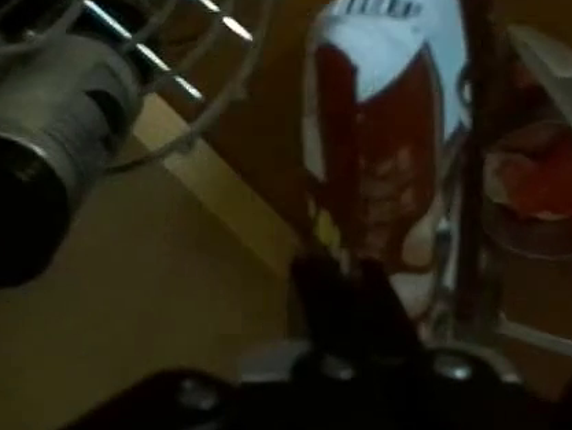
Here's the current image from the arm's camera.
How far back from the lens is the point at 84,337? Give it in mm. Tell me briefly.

Estimated at 377mm.

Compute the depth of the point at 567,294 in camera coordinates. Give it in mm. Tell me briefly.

Around 506mm.

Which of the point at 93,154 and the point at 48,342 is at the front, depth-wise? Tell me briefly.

The point at 93,154 is closer to the camera.

